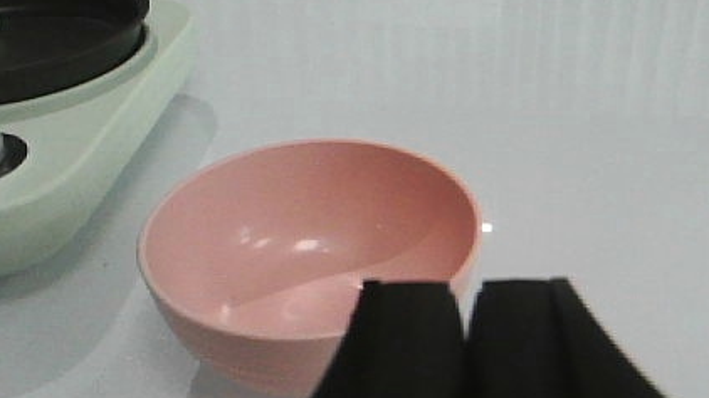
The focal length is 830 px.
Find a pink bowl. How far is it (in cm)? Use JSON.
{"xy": [259, 251], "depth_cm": 38.0}
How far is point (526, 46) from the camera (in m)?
0.65
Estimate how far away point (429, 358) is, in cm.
9.2
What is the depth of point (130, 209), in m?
0.44
